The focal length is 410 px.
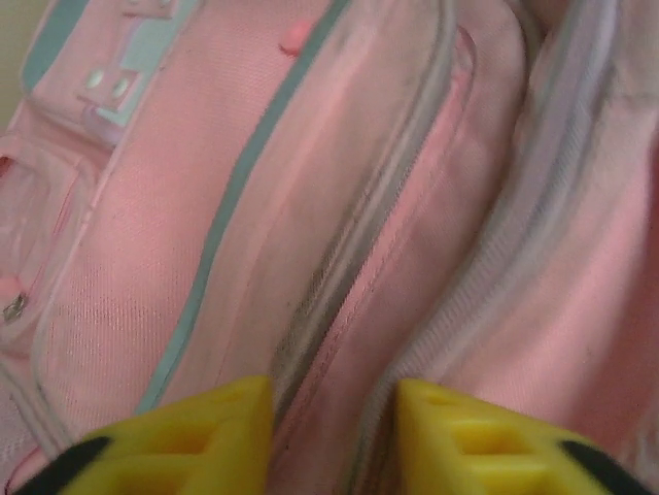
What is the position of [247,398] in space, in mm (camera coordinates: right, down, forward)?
(-16, 29, 79)

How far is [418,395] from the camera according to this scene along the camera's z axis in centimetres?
8.0

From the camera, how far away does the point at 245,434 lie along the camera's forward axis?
2.68 inches

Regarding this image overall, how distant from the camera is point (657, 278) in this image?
0.312ft

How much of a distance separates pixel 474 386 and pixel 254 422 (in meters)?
0.06

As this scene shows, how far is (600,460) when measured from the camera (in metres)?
0.06

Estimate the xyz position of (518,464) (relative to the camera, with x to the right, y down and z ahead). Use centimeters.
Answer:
(2.8, 3.1, 5.9)

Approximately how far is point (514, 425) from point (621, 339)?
0.168ft

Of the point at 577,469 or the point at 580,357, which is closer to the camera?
the point at 577,469

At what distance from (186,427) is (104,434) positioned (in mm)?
13

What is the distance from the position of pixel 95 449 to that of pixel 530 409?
0.10m

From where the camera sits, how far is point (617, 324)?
100 mm

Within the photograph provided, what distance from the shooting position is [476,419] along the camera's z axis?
0.07 m

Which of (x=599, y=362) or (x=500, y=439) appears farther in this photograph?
(x=599, y=362)

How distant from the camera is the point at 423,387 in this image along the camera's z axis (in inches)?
3.29

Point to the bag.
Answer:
[340,206]

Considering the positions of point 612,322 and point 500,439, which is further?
point 612,322

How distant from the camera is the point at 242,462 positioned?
67mm
